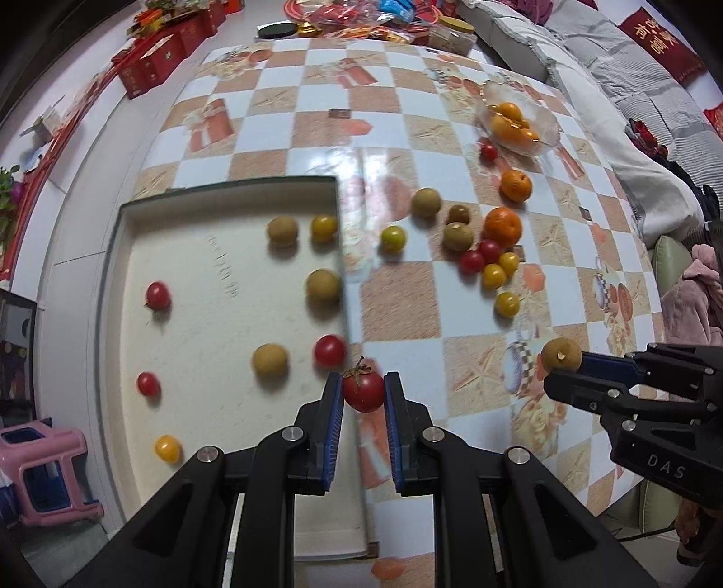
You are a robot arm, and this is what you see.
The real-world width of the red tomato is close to 21 millimetres.
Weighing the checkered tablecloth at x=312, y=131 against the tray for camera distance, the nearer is the tray.
